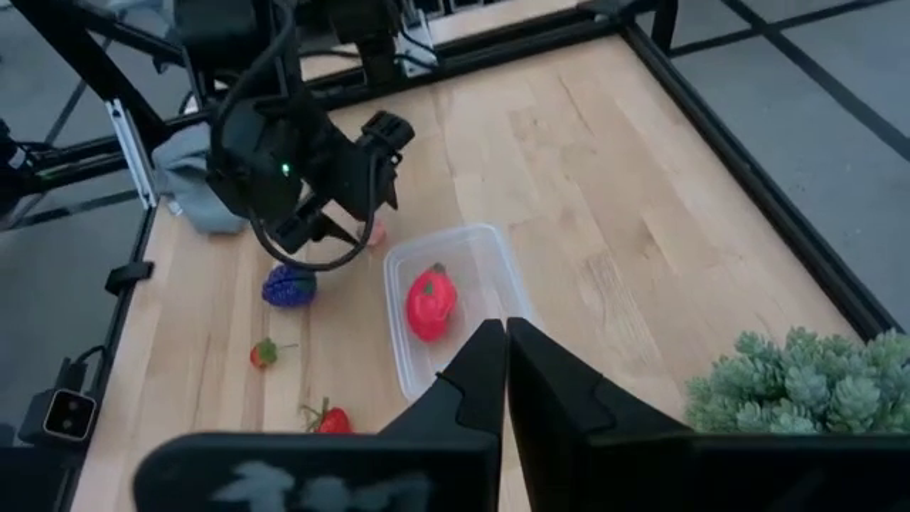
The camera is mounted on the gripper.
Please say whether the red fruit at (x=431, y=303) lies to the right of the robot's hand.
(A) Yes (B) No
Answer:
B
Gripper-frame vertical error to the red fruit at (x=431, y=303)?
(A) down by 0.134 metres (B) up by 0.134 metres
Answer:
A
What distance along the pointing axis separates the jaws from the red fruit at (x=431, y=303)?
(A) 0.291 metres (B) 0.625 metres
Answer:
A
